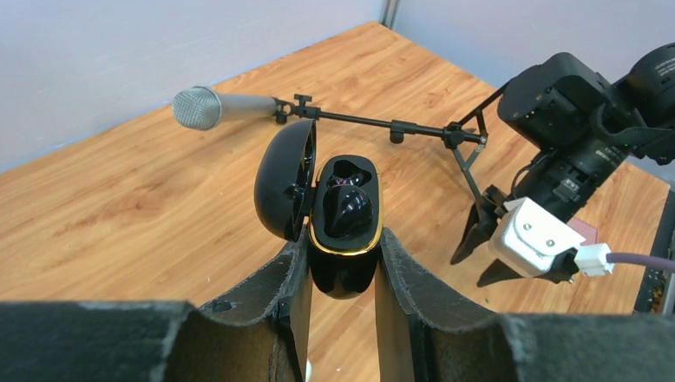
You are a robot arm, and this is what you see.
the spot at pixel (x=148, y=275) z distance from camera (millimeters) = 423
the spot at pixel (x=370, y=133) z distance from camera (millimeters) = 633
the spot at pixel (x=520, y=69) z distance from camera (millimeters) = 785
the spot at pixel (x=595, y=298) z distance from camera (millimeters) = 481
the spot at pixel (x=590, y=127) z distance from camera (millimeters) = 304
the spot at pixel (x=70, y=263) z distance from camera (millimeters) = 420
